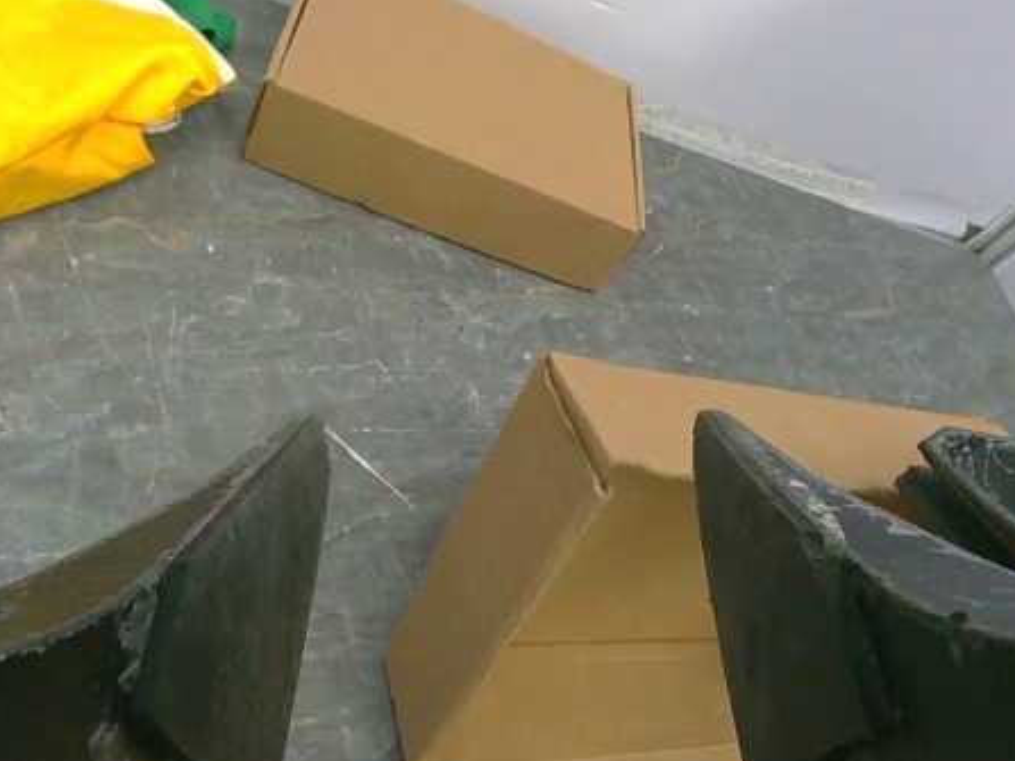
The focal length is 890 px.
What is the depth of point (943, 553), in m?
0.088
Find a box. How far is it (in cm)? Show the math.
Position in the image: (405, 105)
Edge pixels: (277, 45), (641, 195)
Size in pixels = sqrt((641 - 277)**2 + (195 - 45)**2) = 394 px
Real size ~ 26.0 cm
Depth = focal length * real size / size in pixels = 890 * 26.0 / 394 = 58.7 cm
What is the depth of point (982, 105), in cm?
85.8
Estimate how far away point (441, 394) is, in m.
0.516
